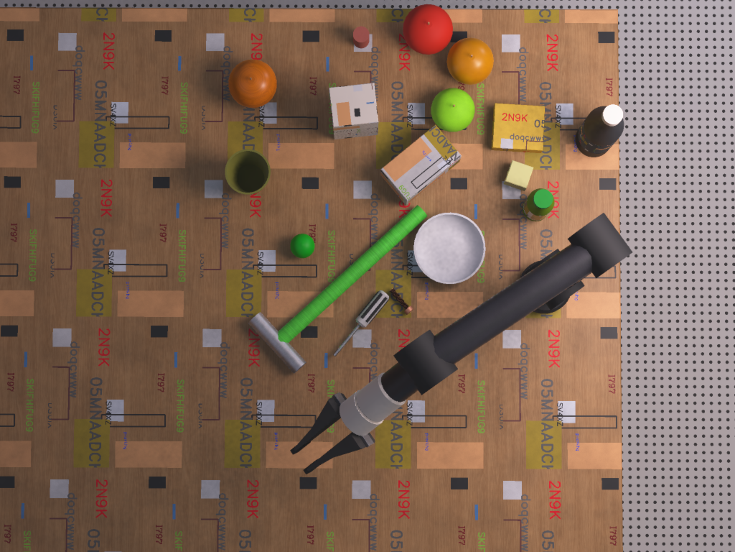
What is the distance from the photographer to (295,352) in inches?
113.17

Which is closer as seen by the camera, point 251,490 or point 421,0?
point 251,490

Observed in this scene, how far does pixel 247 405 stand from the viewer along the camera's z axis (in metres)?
2.888

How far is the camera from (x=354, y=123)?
9.201 feet

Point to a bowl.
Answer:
(449, 248)

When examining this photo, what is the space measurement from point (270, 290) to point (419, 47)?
46.0 centimetres

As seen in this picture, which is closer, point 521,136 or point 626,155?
point 521,136

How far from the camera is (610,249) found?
2.531 metres

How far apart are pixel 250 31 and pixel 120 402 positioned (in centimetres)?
64.3

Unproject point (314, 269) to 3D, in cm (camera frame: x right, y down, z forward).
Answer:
(-8.7, -1.0, 290.7)

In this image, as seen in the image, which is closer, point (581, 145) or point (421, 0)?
point (581, 145)

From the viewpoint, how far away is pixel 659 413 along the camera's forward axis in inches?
139.04

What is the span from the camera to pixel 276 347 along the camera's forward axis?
2871 millimetres

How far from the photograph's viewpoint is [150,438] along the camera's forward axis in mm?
2883

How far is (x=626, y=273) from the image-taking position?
3555 mm

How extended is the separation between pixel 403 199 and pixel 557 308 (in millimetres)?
303

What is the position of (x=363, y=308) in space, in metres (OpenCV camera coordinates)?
(-0.006, 0.053, 2.890)

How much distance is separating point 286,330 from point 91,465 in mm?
382

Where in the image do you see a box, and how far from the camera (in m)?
(517, 128), 2.899 m
